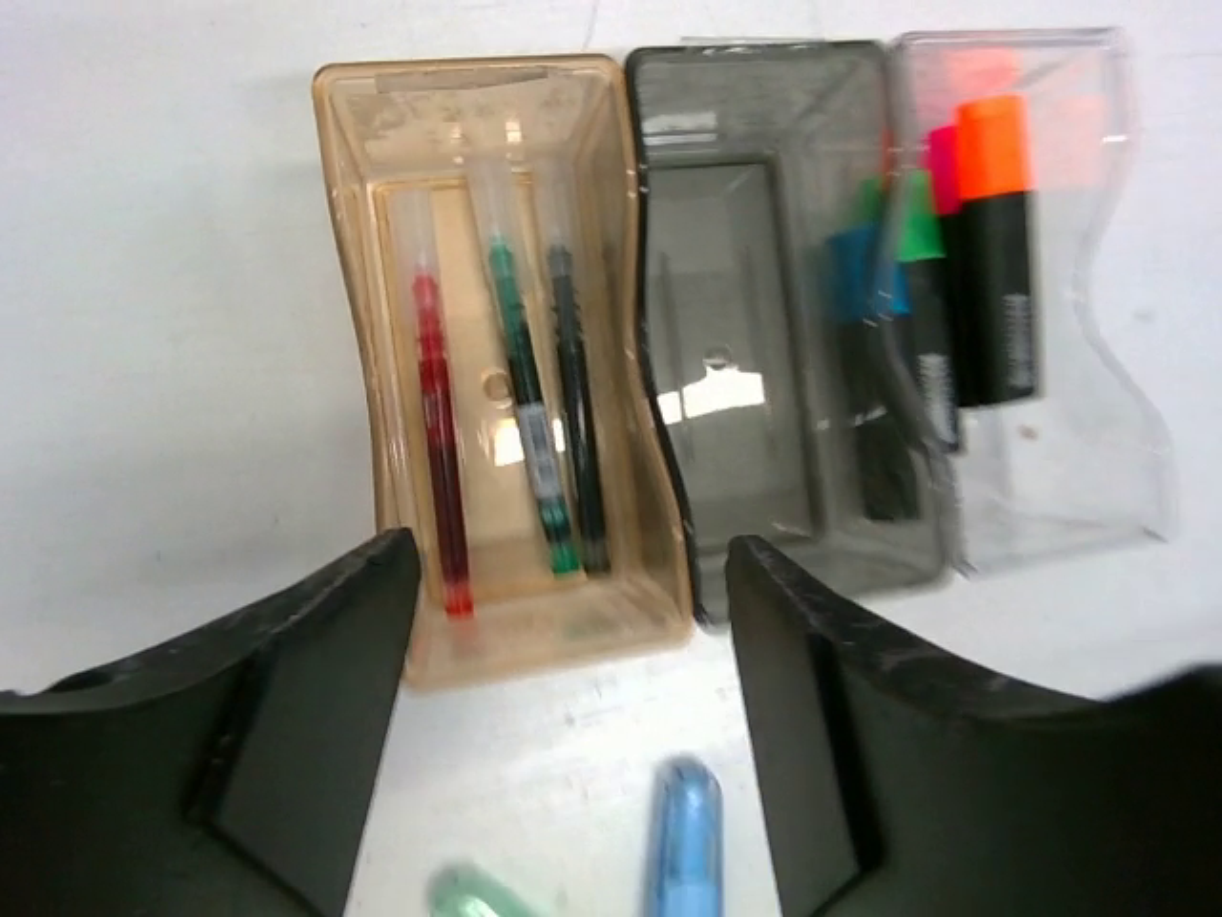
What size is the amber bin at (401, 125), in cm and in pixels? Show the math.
Actual span ≈ 15.9 cm
Edges: (465, 61), (546, 665)
Apparent span = √((546 - 465)² + (665 - 61)²) = 609 px
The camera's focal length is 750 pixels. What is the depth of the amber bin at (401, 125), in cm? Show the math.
Depth = focal length × actual span / apparent span = 750 × 15.9 / 609 = 19.6 cm
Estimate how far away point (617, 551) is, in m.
0.259
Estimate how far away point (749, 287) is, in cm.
27.5
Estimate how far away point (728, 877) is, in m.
0.277
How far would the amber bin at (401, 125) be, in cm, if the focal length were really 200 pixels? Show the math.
Depth = focal length × actual span / apparent span = 200 × 15.9 / 609 = 5.2 cm
